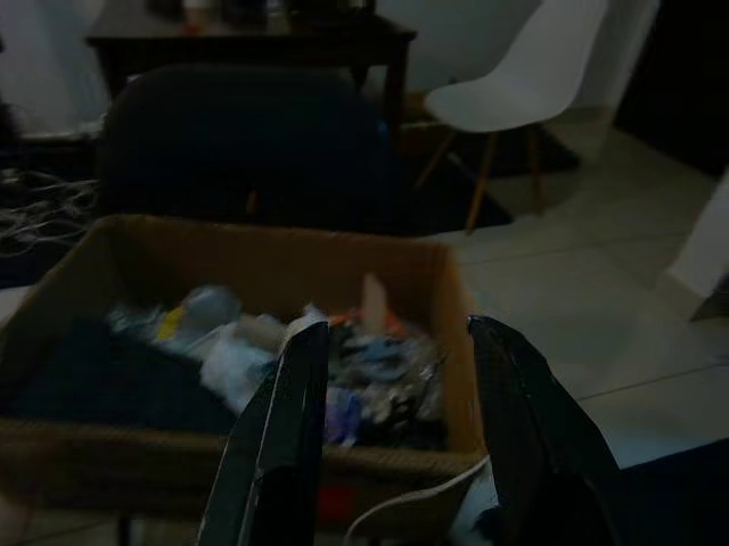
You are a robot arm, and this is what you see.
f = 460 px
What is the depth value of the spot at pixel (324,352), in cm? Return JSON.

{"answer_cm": 9.6}

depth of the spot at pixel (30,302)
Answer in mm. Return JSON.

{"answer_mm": 472}

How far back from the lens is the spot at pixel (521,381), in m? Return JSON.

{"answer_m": 0.081}

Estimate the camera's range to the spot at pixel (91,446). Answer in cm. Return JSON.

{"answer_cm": 33.7}

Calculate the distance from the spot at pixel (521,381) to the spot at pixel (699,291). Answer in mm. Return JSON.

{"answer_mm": 1448}

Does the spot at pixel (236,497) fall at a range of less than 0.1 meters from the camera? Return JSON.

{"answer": true}

